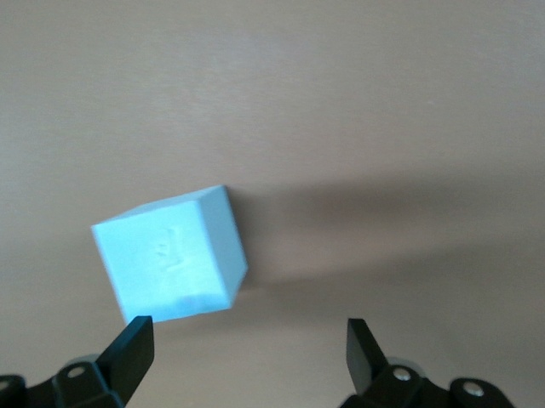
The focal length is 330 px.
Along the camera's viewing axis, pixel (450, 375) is 23.4 cm out.
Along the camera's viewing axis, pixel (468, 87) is 20.0 cm out.
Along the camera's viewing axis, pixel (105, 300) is 24.9 cm out.
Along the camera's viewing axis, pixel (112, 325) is 25.2 cm out.
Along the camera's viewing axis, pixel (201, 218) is 16.7 cm out.
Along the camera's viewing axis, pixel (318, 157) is 21.5 cm out.
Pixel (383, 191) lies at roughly 21.6 cm from the camera.
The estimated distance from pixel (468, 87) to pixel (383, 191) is 8.1 cm.
